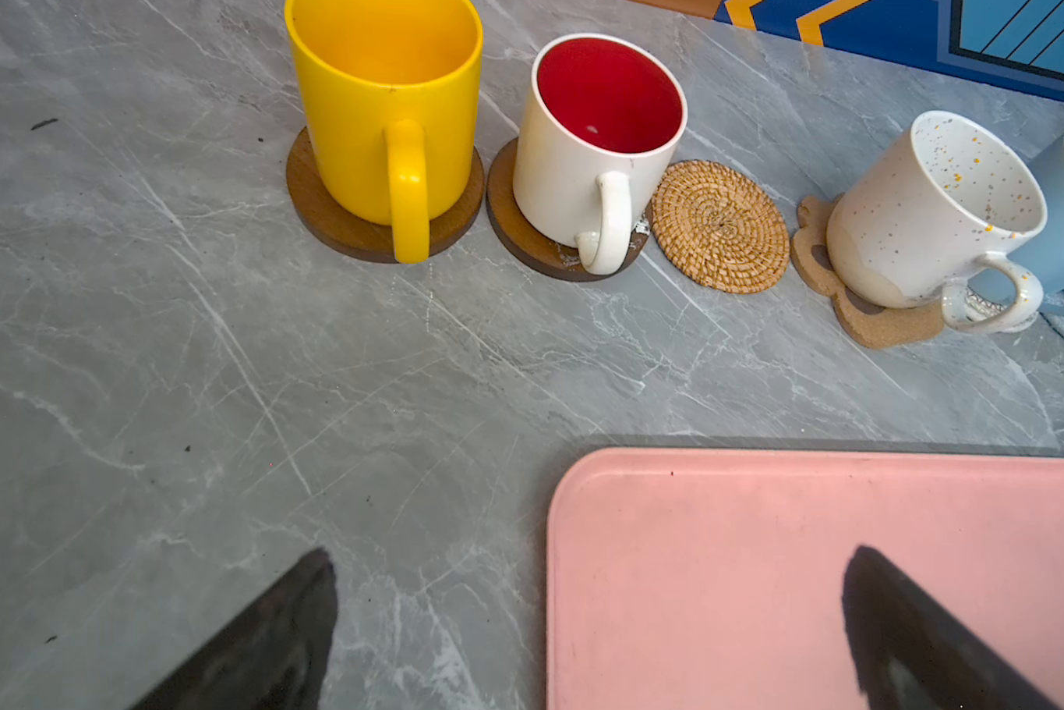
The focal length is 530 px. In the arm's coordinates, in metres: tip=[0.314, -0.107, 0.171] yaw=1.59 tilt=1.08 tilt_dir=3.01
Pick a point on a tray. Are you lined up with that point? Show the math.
Tray: pixel (713, 593)
Where the gripper would land if it went straight down: (484, 630)
Gap right in the picture ≈ 0.106 m
Gap up in the picture ≈ 0.014 m
Picture right, in the arm's axes = (cos(yaw), sin(yaw)) = (cos(1.59), sin(1.59)) = (-0.019, 1.000)
Picture up, in the arm's axes = (-sin(yaw), cos(yaw)) = (-1.000, -0.019)
Move = gap right · picture right + gap up · picture up = 0.106 · (-0.019, 1.000) + 0.014 · (-1.000, -0.019) = (-0.016, 0.106) m
New position = tip + move = (0.314, -0.107) + (-0.016, 0.106) = (0.298, -0.001) m
Length of the move = √((-0.016)² + 0.106²) = 0.107 m
Lined up (within 0.02 m)? 0.107 ≥ 0.02, so no
